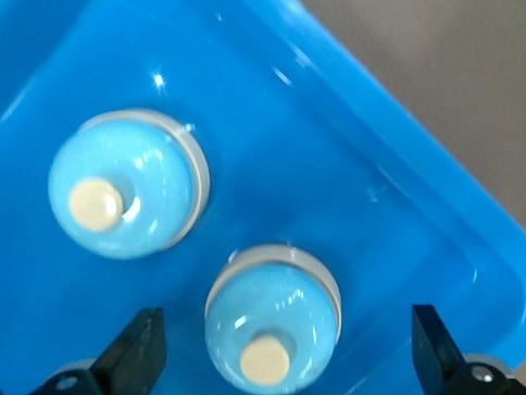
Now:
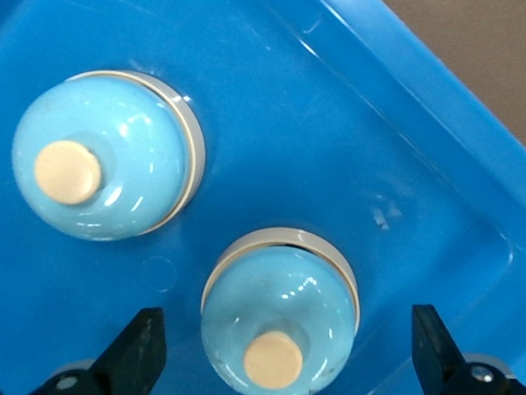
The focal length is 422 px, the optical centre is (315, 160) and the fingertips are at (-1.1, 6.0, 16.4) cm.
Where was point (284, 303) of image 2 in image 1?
[275, 313]
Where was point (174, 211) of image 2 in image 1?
[183, 231]
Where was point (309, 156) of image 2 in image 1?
[298, 183]
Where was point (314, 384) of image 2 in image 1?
[300, 382]
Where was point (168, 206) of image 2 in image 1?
[178, 227]
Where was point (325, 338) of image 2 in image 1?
[310, 343]
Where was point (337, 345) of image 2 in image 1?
[320, 349]
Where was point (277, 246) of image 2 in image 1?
[271, 264]
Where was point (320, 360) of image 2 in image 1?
[305, 361]
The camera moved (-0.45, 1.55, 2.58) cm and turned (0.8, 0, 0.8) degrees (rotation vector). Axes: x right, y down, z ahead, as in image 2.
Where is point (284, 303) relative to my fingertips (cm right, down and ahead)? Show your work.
In image 1: (275, 313)
Lens distortion: small
Corrected for the turn = (275, 313) rotated by (-0.8, 0, -0.8) degrees = (277, 320)
Parallax in y = 320 - 303 = 17 px
Pixels from centre = 320 - 160 = 160 px
Depth = (focal length * move down - pixels from centre * move ahead) / parallax = (422 * 1.55 - 160 * 2.58) / 17 = (654.1 - 412.8) / 17 = 241.3 / 17 = 14.2 cm
Right of the camera = (x - centre x) * depth / focal length = (284 - 315) * 14.2 / 422 = -1.0 cm
Down from the camera = (y - centre y) * depth / focal length = (303 - 160) * 14.2 / 422 = 4.8 cm
Offset = (right, down, depth) - fingertips = (-1.0, 4.8, 14.2) - (-1.1, 6.0, 16.4) = (0.1, -1.2, -2.2) cm
Between the fingers? maybe
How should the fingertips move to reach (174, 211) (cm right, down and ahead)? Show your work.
In image 1: (183, 231)
Lens distortion: small
Corrected for the turn = (183, 231) rotated by (-0.8, 0, -0.8) degrees = (184, 239)
Parallax in y = 239 - 211 = 28 px
Pixels from centre = 239 - 160 = 79 px
Depth = (focal length * move down - pixels from centre * move ahead) / parallax = (422 * 1.55 - 79 * 2.58) / 28 = (654.1 - 203.82) / 28 = 450.28 / 28 = 16.1 cm
Right of the camera = (x - centre x) * depth / focal length = (174 - 315) * 16.1 / 422 = -5.4 cm
Down from the camera = (y - centre y) * depth / focal length = (211 - 160) * 16.1 / 422 = 1.9 cm
Offset = (right, down, depth) - fingertips = (-5.4, 1.9, 16.1) - (-1.1, 6.0, 16.4) = (-4.3, -4.1, -0.3) cm
Between the fingers? no
